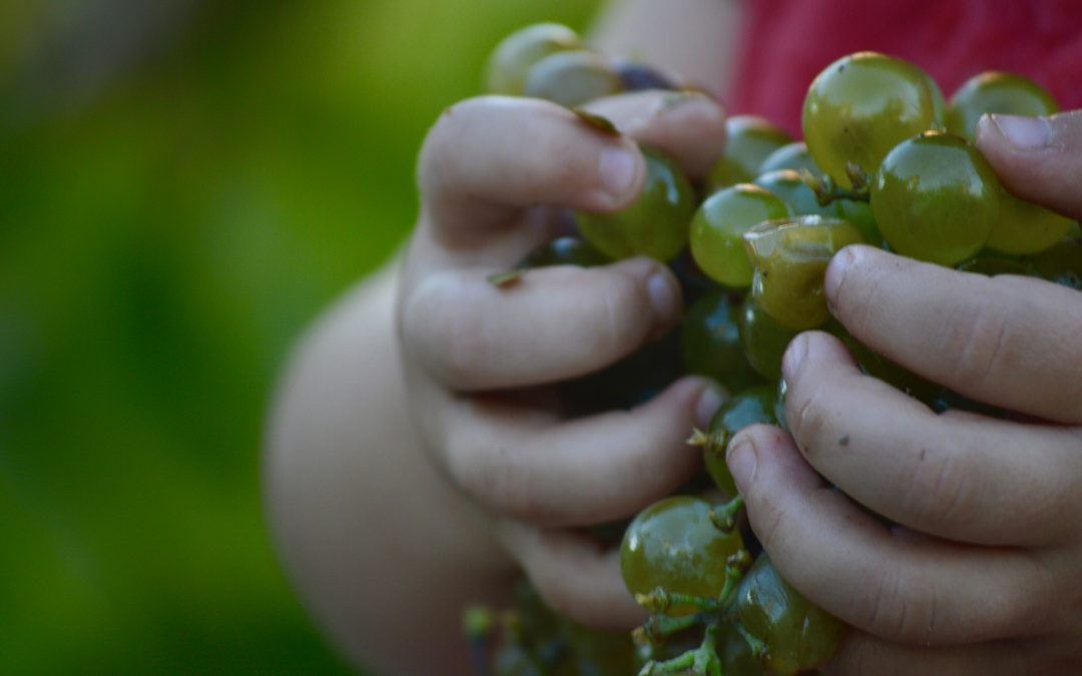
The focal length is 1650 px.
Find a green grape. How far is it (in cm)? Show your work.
Pixel: (867, 111)
Opposite edges: (807, 144), (930, 77)
Apparent size = √((930 − 807)² + (144 − 77)²) = 140 px
True size ≈ 1.7 cm
Distance = focal length × true size / apparent size = 1650 × 1.7 / 140 = 20.0 cm
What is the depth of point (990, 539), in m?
0.183
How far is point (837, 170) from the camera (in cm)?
20.6
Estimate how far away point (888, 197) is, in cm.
19.1
